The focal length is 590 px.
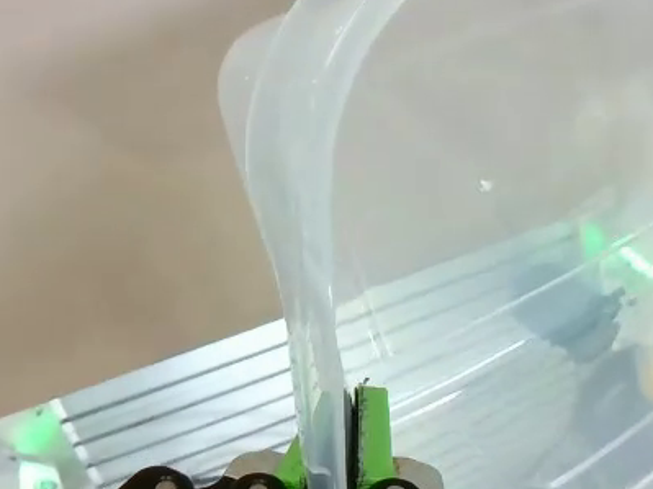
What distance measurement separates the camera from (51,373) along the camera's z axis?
33.3 centimetres

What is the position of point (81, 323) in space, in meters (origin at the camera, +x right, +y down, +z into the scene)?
(-0.146, 0.046, 0.330)

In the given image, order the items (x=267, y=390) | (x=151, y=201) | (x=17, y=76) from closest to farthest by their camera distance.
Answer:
(x=17, y=76), (x=151, y=201), (x=267, y=390)

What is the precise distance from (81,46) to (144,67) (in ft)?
0.121

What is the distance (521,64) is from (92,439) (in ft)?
1.588

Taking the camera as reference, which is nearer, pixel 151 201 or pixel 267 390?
pixel 151 201

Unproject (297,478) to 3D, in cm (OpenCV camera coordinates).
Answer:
(-0.6, 5.0, 12.0)

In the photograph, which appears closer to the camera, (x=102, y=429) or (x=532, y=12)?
(x=532, y=12)

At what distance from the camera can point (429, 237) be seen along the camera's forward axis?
0.351m

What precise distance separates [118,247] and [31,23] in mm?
135

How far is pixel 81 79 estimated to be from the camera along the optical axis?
0.944 feet

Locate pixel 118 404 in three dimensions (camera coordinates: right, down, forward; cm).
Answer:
(-19.3, 14.7, 51.3)

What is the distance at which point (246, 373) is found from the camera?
55.6cm

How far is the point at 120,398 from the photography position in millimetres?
512

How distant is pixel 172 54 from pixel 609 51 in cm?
31.5

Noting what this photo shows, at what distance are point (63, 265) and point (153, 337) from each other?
7.3cm

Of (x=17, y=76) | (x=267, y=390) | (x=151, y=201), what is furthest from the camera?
(x=267, y=390)

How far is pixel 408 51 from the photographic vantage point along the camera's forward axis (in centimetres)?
33.0

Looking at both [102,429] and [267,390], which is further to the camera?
[267,390]

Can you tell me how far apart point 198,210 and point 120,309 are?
0.251ft

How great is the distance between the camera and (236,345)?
0.542m

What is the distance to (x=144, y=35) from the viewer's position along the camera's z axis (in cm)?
29.3

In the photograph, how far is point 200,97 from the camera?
1.036ft
